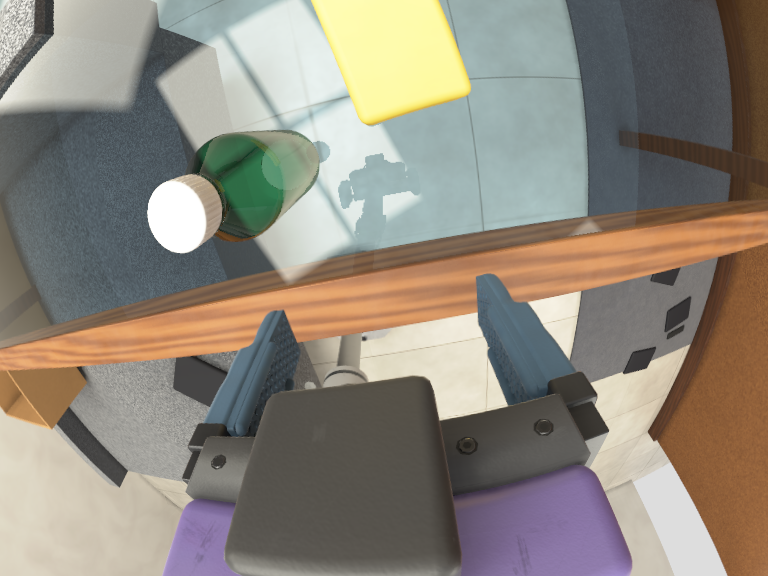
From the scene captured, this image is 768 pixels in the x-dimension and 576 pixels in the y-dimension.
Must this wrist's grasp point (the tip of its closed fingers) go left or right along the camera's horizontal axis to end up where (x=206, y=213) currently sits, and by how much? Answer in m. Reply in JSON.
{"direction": "left", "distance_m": 0.070}

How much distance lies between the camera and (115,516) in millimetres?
1585

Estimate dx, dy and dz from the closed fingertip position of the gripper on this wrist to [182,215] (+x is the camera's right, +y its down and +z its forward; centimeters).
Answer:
(-8.2, -4.4, -4.7)

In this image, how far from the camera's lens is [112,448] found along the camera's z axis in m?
1.119

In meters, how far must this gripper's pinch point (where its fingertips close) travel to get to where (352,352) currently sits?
0.736

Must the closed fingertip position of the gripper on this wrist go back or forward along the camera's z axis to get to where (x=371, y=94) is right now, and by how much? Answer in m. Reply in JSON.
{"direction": "forward", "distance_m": 0.044}

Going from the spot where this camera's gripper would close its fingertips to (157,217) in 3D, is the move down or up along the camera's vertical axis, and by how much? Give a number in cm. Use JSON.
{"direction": "up", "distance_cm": 4.4}

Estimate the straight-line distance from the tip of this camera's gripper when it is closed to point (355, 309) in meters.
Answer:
0.183

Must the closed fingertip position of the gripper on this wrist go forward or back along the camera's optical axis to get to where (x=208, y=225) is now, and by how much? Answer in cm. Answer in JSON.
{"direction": "back", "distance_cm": 4.1}

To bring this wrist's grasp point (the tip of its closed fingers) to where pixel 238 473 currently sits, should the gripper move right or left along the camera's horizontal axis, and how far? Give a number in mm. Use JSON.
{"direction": "left", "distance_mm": 34}

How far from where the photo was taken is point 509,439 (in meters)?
0.060

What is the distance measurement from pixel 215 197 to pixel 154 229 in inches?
1.24

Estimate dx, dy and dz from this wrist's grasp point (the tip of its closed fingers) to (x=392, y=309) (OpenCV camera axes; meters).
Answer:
(0.010, 0.009, 0.181)

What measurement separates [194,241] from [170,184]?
0.026m

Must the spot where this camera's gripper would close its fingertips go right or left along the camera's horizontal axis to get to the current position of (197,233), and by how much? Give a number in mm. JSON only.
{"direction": "left", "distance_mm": 76}

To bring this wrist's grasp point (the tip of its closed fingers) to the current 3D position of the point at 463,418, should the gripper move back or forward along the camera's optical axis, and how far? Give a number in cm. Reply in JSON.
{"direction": "back", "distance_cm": 8.9}

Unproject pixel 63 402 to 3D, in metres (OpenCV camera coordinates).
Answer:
(-1.183, 0.423, 0.701)

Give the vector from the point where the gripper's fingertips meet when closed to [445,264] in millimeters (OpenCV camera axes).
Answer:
(62, -38, 158)

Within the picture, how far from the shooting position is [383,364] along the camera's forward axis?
136.9 cm
